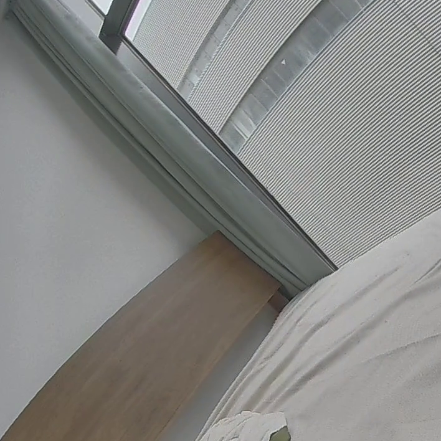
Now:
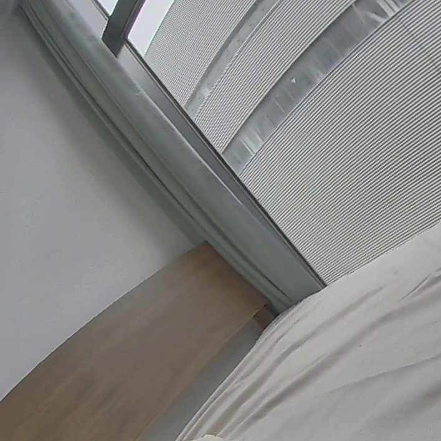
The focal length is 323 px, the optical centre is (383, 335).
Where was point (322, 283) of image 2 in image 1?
[333, 265]
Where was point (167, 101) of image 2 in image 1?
[169, 95]
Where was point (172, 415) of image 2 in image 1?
[199, 398]
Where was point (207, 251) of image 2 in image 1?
[220, 240]
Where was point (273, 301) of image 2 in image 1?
[286, 285]
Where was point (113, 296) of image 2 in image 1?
[134, 289]
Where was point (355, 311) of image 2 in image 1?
[375, 291]
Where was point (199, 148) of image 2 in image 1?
[205, 140]
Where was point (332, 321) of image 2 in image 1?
[352, 301]
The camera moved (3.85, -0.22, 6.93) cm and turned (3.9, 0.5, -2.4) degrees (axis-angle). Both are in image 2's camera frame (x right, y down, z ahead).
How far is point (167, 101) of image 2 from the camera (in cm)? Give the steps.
Same point in image 1: (169, 95)
Lens distortion: too large to triangulate
Depth: about 99.8 cm
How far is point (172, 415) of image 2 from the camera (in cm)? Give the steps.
Same point in image 1: (199, 398)
Lens distortion: too large to triangulate
Depth: about 98.1 cm
